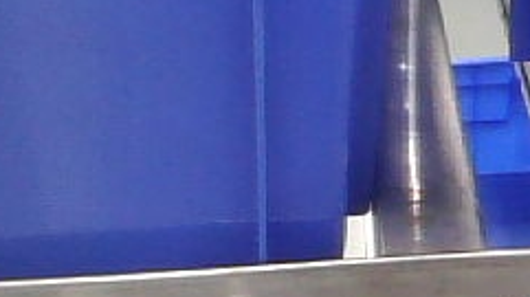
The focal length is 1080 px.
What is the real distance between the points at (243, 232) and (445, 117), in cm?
11.0
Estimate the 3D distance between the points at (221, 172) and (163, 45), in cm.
5.0
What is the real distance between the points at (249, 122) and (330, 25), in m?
0.043
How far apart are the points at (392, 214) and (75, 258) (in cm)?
11.2
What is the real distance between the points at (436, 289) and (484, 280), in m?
0.017
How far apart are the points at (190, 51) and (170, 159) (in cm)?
4.1
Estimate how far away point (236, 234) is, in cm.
37.5
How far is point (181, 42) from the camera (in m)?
0.333
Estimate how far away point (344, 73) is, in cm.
34.5
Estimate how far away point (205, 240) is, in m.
0.375
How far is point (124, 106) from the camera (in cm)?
34.4
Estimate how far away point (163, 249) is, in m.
0.374
